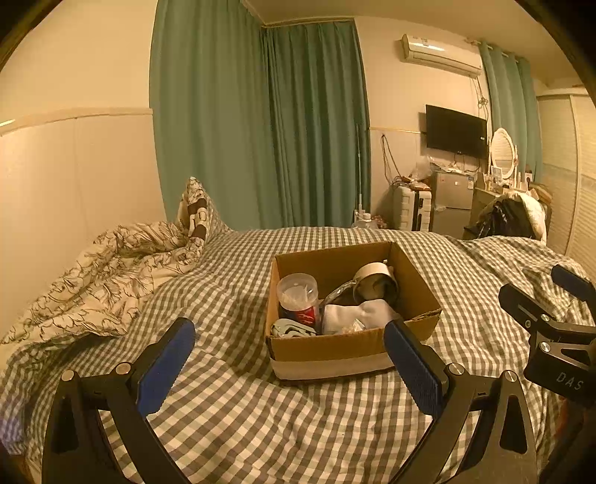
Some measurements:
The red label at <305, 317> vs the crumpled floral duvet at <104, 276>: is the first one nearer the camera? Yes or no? Yes
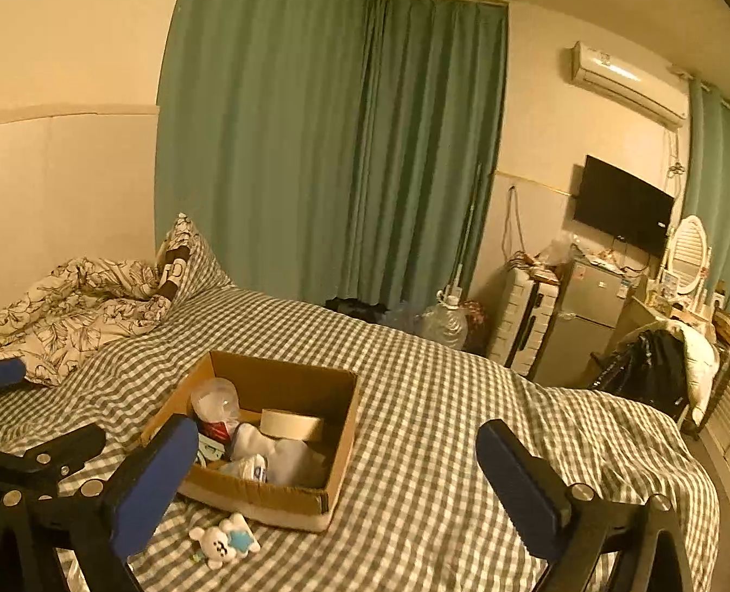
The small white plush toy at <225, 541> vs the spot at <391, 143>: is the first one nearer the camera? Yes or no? Yes
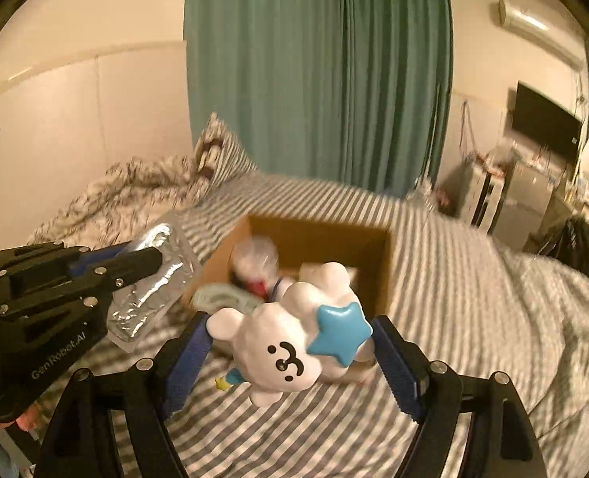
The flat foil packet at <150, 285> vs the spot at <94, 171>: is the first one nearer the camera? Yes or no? Yes
